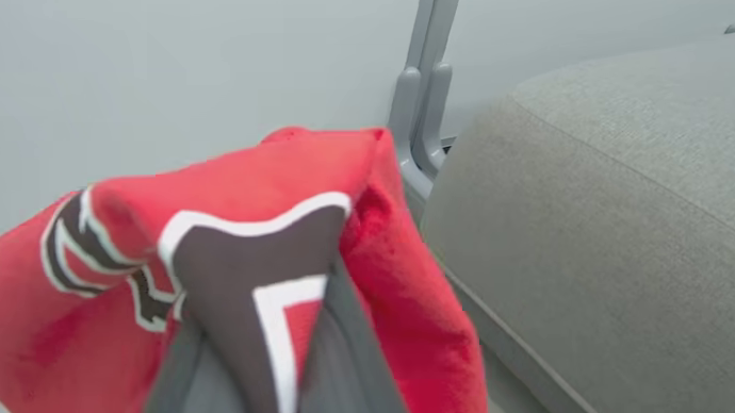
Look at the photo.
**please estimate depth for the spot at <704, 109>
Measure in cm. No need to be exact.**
I'd say 58 cm.

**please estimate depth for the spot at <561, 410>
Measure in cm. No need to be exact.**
I'd say 60 cm.

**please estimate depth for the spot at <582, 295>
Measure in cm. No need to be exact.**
I'd say 54 cm.

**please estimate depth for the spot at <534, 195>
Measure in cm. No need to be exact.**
I'd say 57 cm.

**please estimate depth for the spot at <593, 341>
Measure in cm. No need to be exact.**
I'd say 54 cm.

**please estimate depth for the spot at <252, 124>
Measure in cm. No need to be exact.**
I'd say 77 cm.

